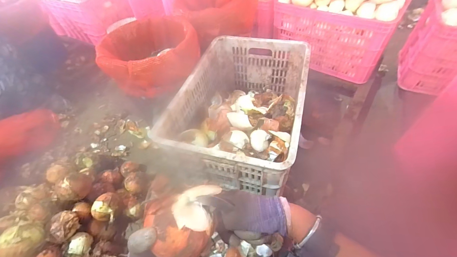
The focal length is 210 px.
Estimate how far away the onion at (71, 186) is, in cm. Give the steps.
Edges: (54, 186), (92, 186)
Actual size ≈ 12.6 cm
Size in the image = 92 - 54 = 38 px
Distance = focal length · actual size / size in the image = 210 · 12.6 / 38 = 69.6 cm
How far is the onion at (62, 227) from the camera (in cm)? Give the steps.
Edges: (64, 210), (64, 242)
Actual size ≈ 9.8 cm
Size in the image = 242 - 210 = 32 px
Distance = focal length · actual size / size in the image = 210 · 9.8 / 32 = 64.3 cm
